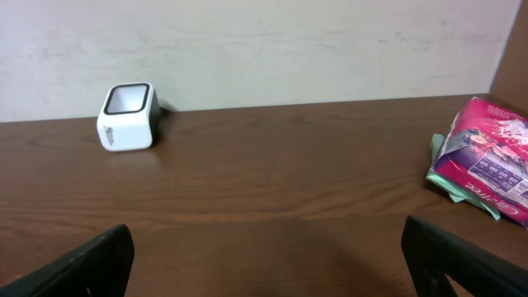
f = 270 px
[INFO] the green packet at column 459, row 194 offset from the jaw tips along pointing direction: 19.4 centimeters.
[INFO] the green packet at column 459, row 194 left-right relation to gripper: Right.
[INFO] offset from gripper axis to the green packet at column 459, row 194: Right 23.4 centimeters, down 11.1 centimeters.
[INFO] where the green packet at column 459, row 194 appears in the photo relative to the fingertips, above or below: Above.
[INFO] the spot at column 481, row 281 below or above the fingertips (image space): Below.
